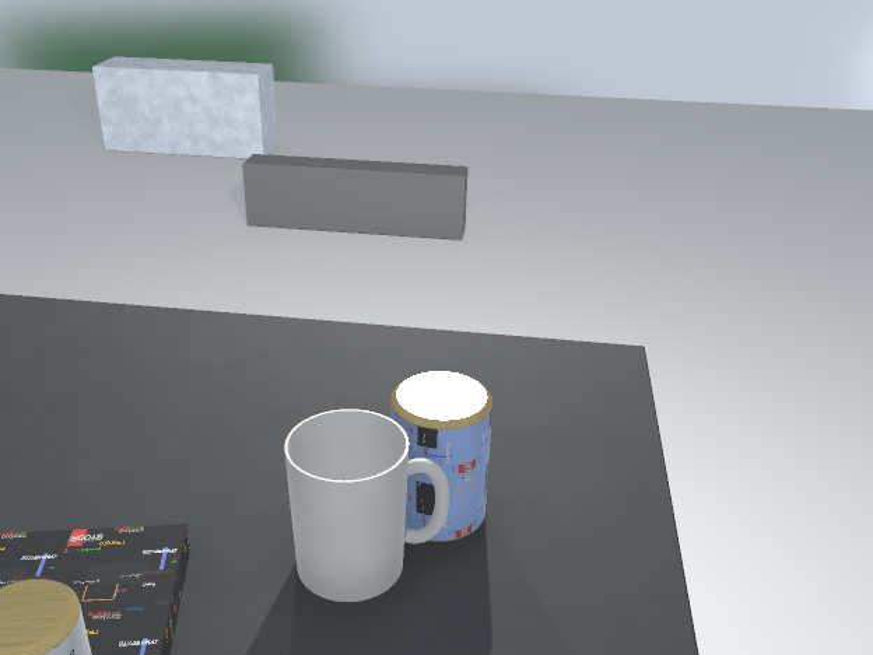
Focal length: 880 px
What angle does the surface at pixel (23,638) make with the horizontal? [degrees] 1
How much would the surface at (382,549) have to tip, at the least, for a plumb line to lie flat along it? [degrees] 2
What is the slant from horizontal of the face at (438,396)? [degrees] 0
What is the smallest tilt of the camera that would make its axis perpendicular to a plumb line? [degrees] 28
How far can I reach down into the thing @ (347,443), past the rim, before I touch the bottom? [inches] 4
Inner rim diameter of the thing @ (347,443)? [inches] 3
